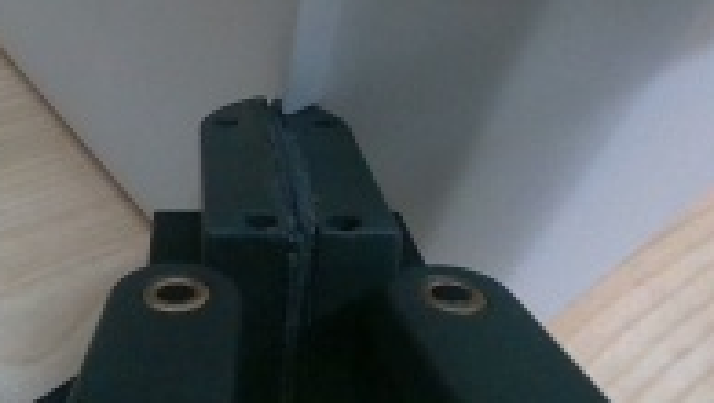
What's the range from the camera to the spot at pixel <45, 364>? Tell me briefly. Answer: About 5.5 inches.
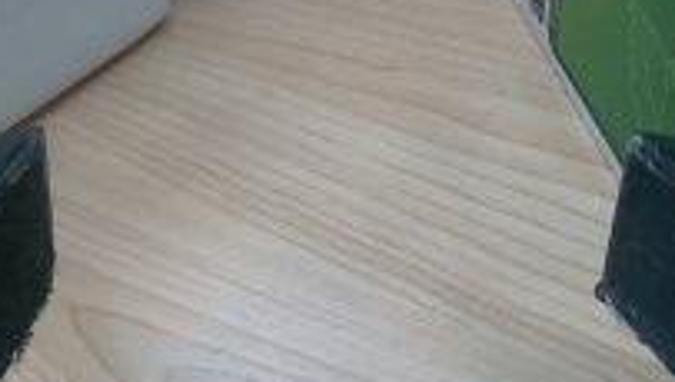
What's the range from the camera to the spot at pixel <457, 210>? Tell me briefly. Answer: About 7.6 inches.
